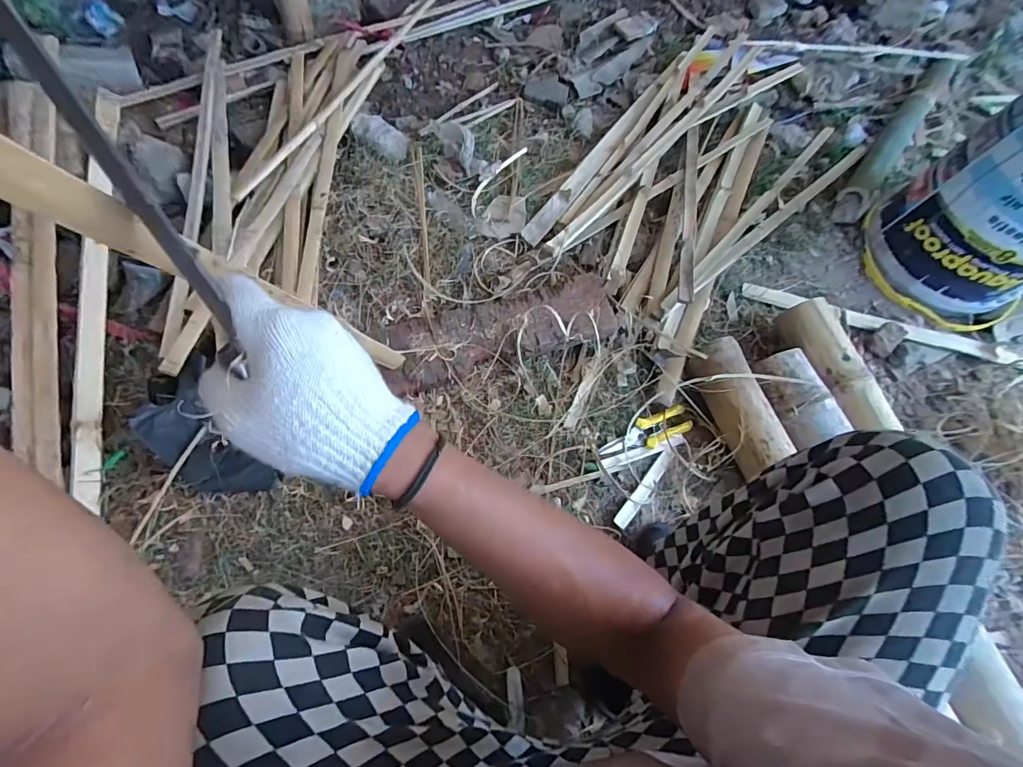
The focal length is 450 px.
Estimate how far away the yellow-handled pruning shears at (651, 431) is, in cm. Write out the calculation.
Opposite edges: (598, 453), (692, 420)
Physical size across the line of sight ≈ 16.7 cm
Size in the image = √((692 - 598)² + (453 - 420)²) = 100 px
Distance = focal length · physical size / size in the image = 450 · 16.7 / 100 = 75.2 cm
